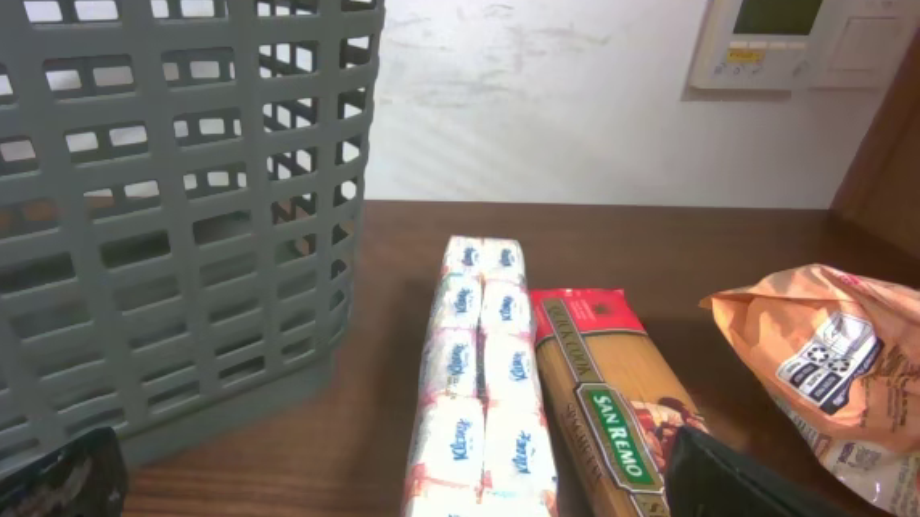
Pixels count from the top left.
<question>What lateral correction lines the TCP up with the spaghetti pack at pixel (607,411)?
(A) right by 11.6 centimeters
(B) left by 11.6 centimeters</question>
<answer>A</answer>
<question>What lateral correction lines the TCP up with the white tissue pack strip at pixel (478,397)?
(A) right by 3.7 centimeters
(B) left by 3.7 centimeters</question>
<answer>A</answer>
<question>What lateral correction lines the TCP up with the orange snack bag at pixel (832,371)?
(A) right by 23.7 centimeters
(B) left by 23.7 centimeters</question>
<answer>A</answer>
<question>How far ahead of the fingertips is the orange snack bag at pixel (832,371), measured along the gripper's pointing direction?
(A) 25.2 centimeters
(B) 16.5 centimeters
(C) 38.6 centimeters</question>
<answer>B</answer>
<question>How far should I advance the hand so its fingertips are level with the spaghetti pack at pixel (607,411)?
(A) 16.2 centimeters
(B) 41.7 centimeters
(C) 26.0 centimeters</question>
<answer>A</answer>
